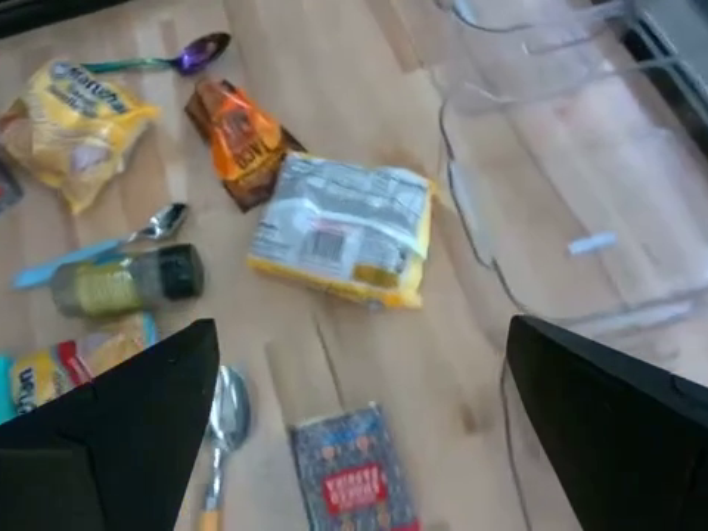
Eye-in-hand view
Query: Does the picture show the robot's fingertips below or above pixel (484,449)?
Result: Above.
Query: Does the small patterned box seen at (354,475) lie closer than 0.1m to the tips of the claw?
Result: No.
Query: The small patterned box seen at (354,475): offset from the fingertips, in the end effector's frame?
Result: 0.005m to the right, 0.171m down and 0.134m forward.
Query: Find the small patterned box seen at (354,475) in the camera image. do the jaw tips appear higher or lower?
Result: Higher.
